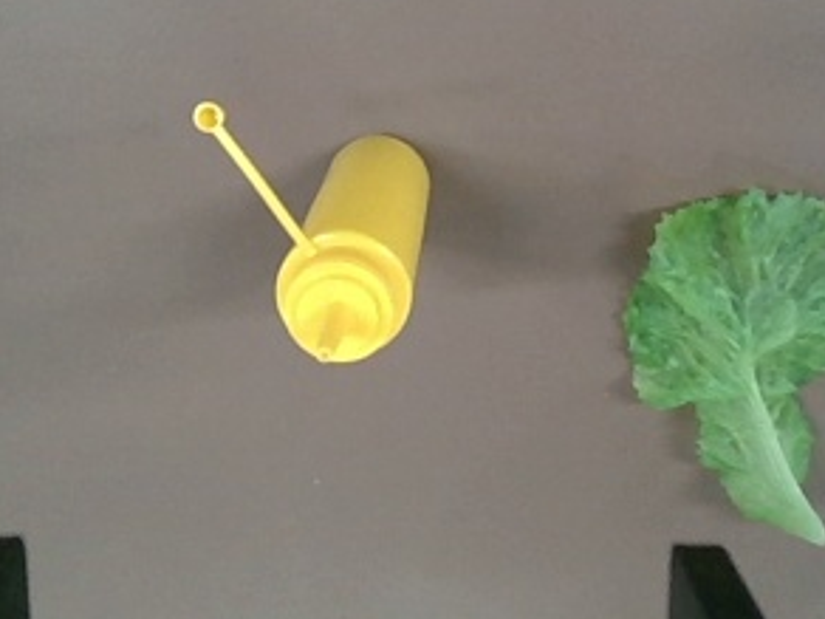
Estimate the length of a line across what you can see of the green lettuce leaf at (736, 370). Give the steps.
True size ≈ 13.4 cm
Endpoints: (716, 469), (773, 195)
Size in pixels = √((773 − 716)² + (469 − 195)²) = 280 px
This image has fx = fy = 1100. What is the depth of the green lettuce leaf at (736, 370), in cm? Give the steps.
Distance from the camera = focal length × true size / size in pixels = 1100 × 13.4 / 280 = 52.6 cm
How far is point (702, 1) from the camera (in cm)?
47.9
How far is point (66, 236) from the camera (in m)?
0.525
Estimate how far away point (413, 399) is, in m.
0.541
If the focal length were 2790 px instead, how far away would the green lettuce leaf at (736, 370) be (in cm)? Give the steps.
Distance from the camera = focal length × true size / size in pixels = 2790 × 13.4 / 280 = 133.5 cm
